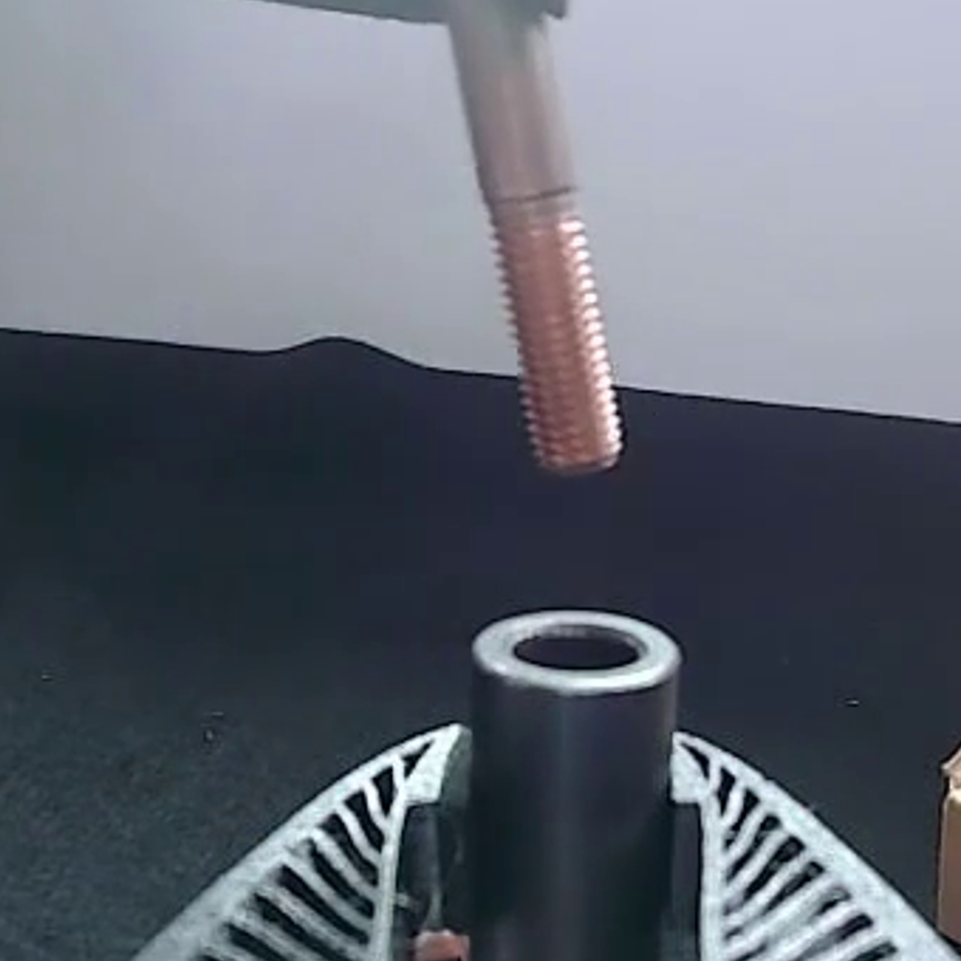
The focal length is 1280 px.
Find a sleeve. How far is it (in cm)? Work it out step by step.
Pixel: (572, 871)
Opposite edges: (470, 822), (670, 832)
Span in pixels = √((670 − 470)² + (832 − 822)²) = 200 px
Actual span ≈ 1.9 cm
Depth = focal length × actual span ÷ span in pixels = 1280 × 1.9 ÷ 200 = 12.2 cm
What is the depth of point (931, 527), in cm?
40.9
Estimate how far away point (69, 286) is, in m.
0.57
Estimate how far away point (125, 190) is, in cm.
53.2
